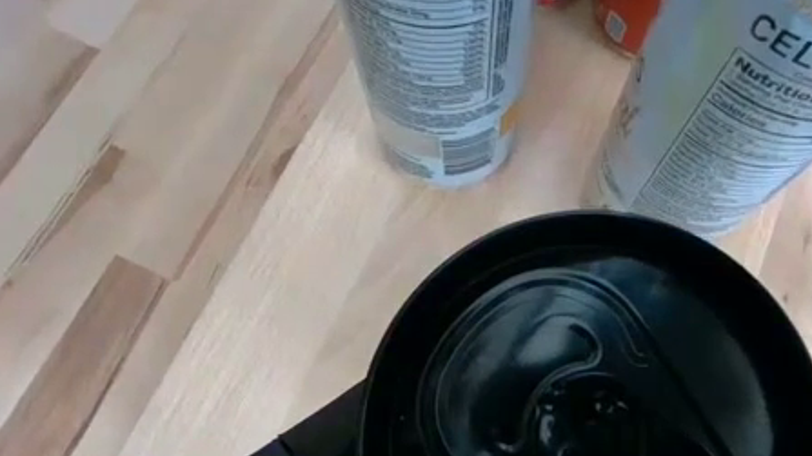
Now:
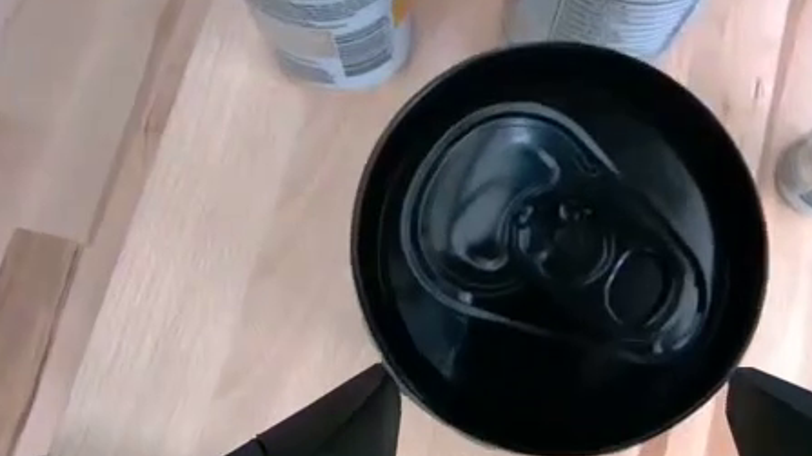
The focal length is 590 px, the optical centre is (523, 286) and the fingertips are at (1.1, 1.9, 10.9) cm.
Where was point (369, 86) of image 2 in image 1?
[465, 183]
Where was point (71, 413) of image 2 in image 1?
out of view
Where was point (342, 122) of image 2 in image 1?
[433, 214]
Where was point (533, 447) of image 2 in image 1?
out of view
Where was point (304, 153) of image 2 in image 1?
[391, 241]
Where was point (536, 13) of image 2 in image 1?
[642, 152]
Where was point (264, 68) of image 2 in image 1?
[371, 154]
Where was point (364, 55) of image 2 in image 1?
[466, 158]
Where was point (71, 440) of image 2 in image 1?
out of view
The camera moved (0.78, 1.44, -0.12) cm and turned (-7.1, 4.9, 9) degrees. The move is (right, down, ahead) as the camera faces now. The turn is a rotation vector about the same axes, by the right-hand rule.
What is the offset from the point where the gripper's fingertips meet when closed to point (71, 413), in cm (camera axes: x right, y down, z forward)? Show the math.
Same point in image 1: out of view, so can't triangulate
Depth ≈ 20.2 cm
Right of the camera ≈ -15.7 cm
Down from the camera ≈ 4.4 cm
Offset = (right, down, depth) - fingertips = (-15.7, 4.4, 20.2) - (1.1, 1.9, 10.9) = (-16.8, 2.5, 9.3) cm
Between the fingers? no
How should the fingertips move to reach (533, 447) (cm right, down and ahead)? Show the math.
Same point in image 1: out of view, so can't triangulate
Depth ≈ 10.6 cm
Right of the camera = (x - centre x) · depth / focal length = (533 - 523) · 10.6 / 590 = 0.2 cm
Down from the camera = (y - centre y) · depth / focal length = (447 - 286) · 10.6 / 590 = 2.9 cm
Offset = (right, down, depth) - fingertips = (0.2, 2.9, 10.6) - (1.1, 1.9, 10.9) = (-0.9, 1.0, -0.3) cm
Between the fingers? yes
